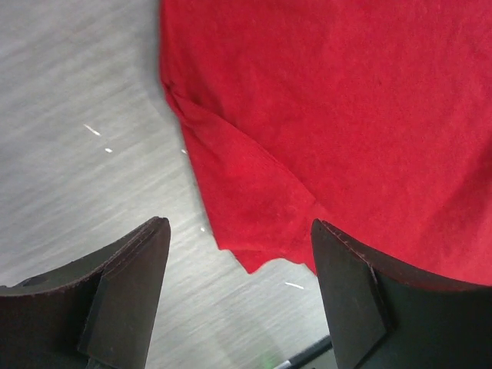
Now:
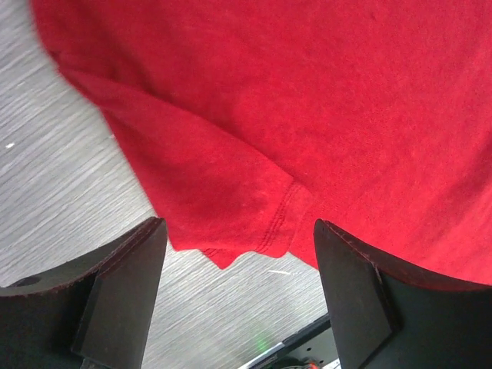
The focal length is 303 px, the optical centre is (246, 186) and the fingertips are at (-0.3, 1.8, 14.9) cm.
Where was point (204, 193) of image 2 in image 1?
[249, 202]
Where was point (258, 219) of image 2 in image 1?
[288, 227]
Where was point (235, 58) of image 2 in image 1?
[282, 102]
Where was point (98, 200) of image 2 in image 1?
[162, 201]
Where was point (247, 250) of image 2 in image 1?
[273, 257]
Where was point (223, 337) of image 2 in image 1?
[237, 348]
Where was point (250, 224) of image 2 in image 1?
[282, 231]
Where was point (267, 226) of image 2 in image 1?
[293, 236]
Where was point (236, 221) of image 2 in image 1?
[271, 227]
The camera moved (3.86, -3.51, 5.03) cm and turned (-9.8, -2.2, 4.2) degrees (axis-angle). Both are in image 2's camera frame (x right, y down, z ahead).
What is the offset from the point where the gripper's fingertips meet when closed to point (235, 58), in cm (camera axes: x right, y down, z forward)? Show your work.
In image 1: (282, 102)
Lens distortion: small
Corrected for the turn = (282, 102) rotated by (9.8, 2.2, -4.2) degrees = (288, 39)
Shift in x = 288 - 235 = 53 px
Pixels from centre = 288 - 246 = 42 px
Depth = (focal length * move right - pixels from centre * move ahead) / shift = (303 * 3.86 - 42 * 5.03) / 53 = (1169.58 - 211.26) / 53 = 958.32 / 53 = 18.1 cm
Right of the camera = (x - centre x) * depth / focal length = (235 - 246) * 18.1 / 303 = -0.7 cm
Down from the camera = (y - centre y) * depth / focal length = (58 - 186) * 18.1 / 303 = -7.6 cm
From the fingertips = (right, down, depth) - fingertips = (-0.7, -7.6, 18.1) - (-0.3, 1.8, 14.9) = (-0.4, -9.4, 3.2) cm
Would the fingertips close on that exact spot? no
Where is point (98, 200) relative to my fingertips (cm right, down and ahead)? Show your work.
In image 1: (162, 201)
Lens distortion: small
Corrected for the turn = (162, 201) rotated by (9.8, 2.2, -4.2) degrees = (173, 155)
Shift in x = 173 - 98 = 75 px
Pixels from centre = 173 - 246 = -73 px
Depth = (focal length * move right - pixels from centre * move ahead) / shift = (303 * 3.86 - (-73) * 5.03) / 75 = (1169.58 - (-367.19)) / 75 = 1536.77 / 75 = 20.5 cm
Right of the camera = (x - centre x) * depth / focal length = (98 - 246) * 20.5 / 303 = -10.0 cm
Down from the camera = (y - centre y) * depth / focal length = (200 - 186) * 20.5 / 303 = 0.9 cm
From the fingertips = (right, down, depth) - fingertips = (-10.0, 0.9, 20.5) - (-0.3, 1.8, 14.9) = (-9.7, -0.9, 5.6) cm
Would the fingertips close on that exact spot? no
